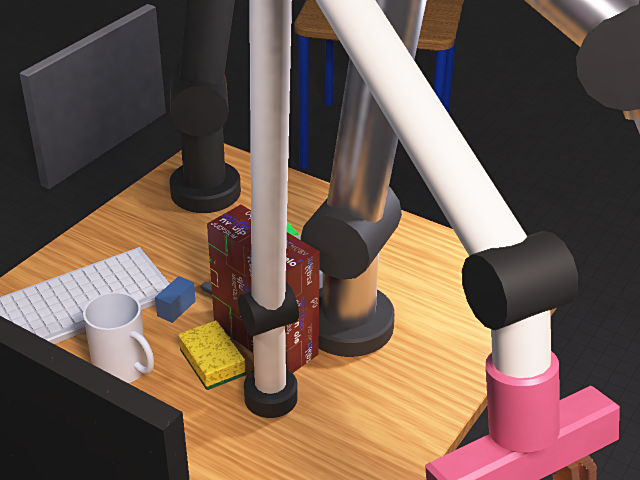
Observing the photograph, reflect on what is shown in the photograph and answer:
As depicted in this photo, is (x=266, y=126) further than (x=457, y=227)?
Yes

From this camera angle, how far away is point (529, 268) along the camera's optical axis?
2.296ft

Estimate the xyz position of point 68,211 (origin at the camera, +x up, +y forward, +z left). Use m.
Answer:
(0.080, 2.893, 0.707)

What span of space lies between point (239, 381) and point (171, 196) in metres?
0.457

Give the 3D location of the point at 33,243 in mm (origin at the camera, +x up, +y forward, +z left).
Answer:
(-9, 2776, 772)

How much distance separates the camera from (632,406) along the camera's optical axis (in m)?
2.321

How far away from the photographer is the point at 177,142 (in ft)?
10.445

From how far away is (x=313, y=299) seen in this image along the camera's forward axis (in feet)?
4.616

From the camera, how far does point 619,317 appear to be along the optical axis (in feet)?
8.395

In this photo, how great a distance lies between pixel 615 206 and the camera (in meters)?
2.934

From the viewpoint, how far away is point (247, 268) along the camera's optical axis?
1.391 metres

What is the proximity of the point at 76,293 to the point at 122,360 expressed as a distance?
201 mm

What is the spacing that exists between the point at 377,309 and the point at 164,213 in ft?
1.476

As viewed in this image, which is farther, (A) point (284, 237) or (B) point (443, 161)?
(A) point (284, 237)

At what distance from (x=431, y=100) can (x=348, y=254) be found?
1.967 ft

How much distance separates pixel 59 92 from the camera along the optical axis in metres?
2.870
